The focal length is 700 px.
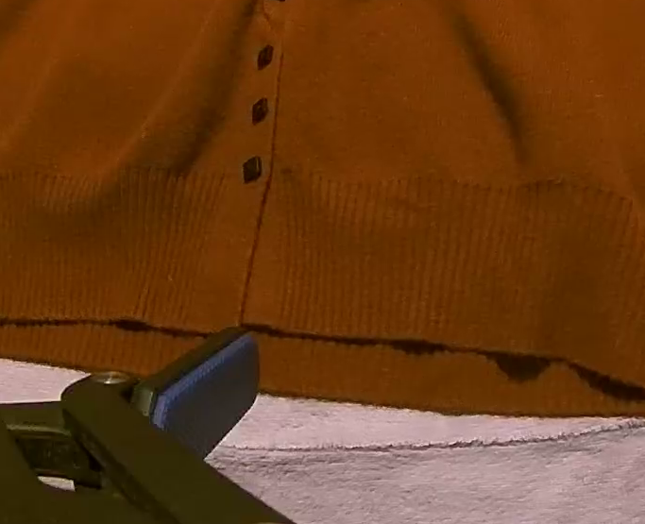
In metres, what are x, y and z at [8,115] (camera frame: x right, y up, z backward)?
(-0.164, 0.068, -0.332)

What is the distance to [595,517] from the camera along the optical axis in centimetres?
22.7

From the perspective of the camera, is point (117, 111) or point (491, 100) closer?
point (491, 100)

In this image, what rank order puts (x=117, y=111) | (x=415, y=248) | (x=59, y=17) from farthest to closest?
(x=59, y=17), (x=117, y=111), (x=415, y=248)

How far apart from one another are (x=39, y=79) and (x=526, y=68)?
0.790 ft

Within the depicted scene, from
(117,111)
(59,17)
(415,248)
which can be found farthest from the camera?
(59,17)

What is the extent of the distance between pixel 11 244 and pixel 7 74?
0.10 meters

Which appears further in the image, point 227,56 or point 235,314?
point 227,56

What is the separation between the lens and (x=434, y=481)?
24.6cm

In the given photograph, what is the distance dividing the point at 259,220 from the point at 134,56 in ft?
0.38

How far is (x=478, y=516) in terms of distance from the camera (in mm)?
237

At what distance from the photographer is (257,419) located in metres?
0.27

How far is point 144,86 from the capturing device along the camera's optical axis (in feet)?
1.06

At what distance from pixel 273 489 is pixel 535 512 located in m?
0.10

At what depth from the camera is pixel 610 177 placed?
0.800ft

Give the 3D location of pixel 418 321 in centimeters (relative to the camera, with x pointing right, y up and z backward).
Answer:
(3.6, -2.2, -26.2)

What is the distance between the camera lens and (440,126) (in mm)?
284

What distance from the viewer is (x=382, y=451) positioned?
254mm

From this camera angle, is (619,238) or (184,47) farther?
(184,47)

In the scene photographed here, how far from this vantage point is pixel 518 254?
0.26 meters

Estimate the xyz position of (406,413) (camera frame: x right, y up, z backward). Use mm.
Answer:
(30, -56, -258)

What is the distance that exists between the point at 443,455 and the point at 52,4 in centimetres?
31.5
